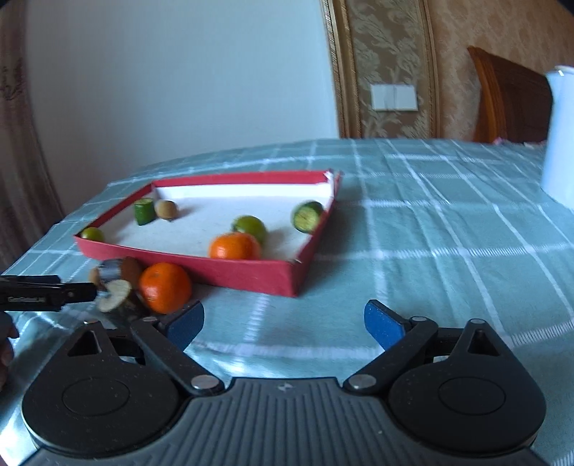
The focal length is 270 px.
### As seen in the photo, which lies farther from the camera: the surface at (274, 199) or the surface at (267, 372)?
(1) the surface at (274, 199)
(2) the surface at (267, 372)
(1) the surface at (274, 199)

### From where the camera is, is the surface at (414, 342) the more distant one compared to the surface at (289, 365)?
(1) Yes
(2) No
(2) No

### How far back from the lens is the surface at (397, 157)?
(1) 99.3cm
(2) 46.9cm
(2) 46.9cm

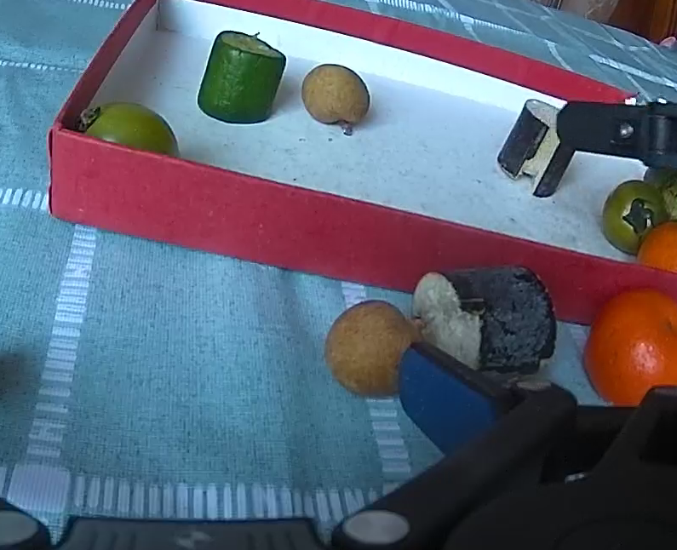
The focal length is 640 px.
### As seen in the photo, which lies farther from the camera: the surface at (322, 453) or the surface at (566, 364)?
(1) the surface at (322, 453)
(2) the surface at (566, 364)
(2) the surface at (566, 364)

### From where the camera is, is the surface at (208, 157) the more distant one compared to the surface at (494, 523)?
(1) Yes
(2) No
(1) Yes

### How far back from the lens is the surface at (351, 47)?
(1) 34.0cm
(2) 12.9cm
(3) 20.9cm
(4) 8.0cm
(1) 34.0cm

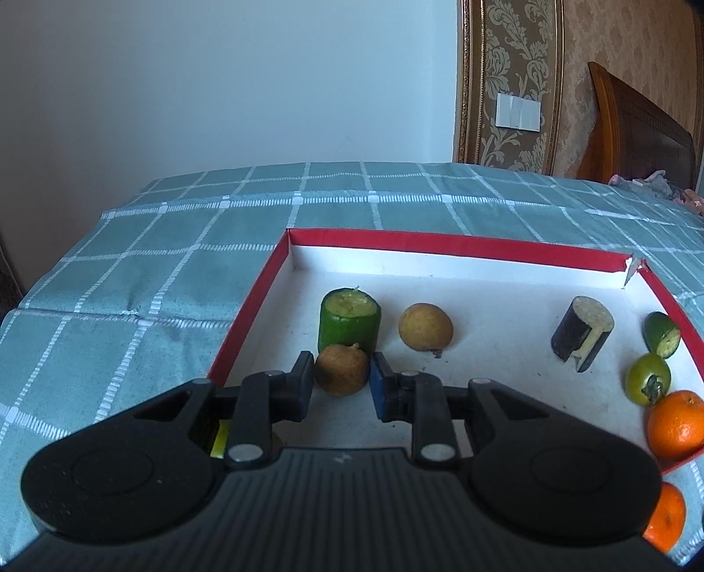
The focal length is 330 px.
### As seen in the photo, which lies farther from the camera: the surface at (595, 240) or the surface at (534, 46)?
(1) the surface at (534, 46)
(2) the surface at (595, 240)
(1) the surface at (534, 46)

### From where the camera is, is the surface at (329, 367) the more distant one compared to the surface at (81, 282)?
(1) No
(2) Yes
(1) No

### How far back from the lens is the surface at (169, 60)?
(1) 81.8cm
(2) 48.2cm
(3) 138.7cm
(2) 48.2cm

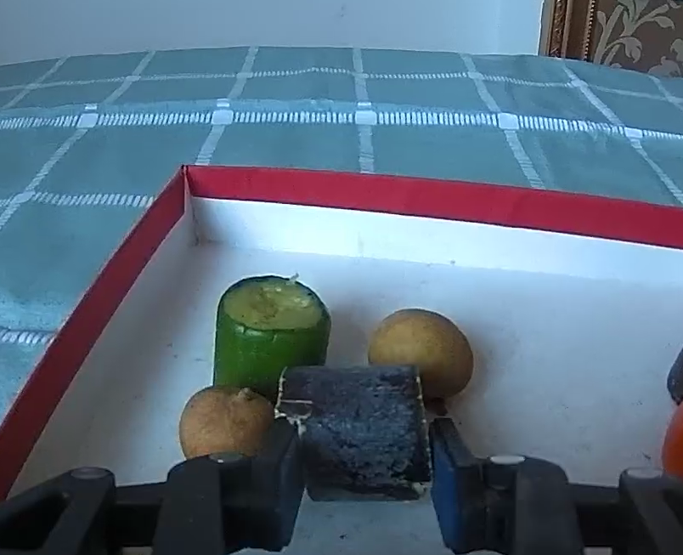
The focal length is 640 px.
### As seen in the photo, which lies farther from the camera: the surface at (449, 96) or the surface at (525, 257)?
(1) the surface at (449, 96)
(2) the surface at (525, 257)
(1) the surface at (449, 96)

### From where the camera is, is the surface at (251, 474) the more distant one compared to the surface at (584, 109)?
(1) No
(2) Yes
(1) No

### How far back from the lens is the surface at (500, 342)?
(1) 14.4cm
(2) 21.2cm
(2) 21.2cm

